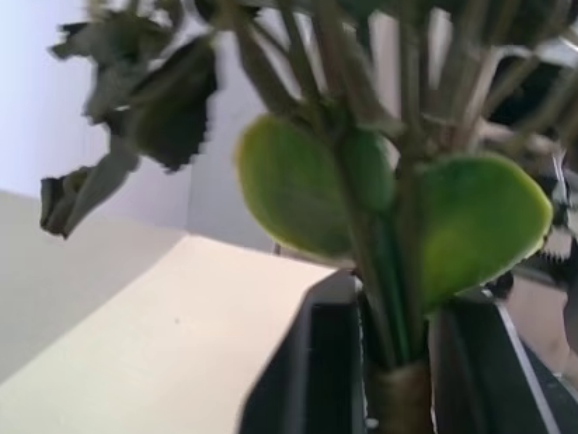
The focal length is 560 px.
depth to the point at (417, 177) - 7.7 centimeters
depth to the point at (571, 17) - 8.6 centimeters
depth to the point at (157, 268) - 61.8 centimeters
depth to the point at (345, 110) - 7.7 centimeters
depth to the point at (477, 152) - 7.6 centimeters
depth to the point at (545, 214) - 7.4 centimeters
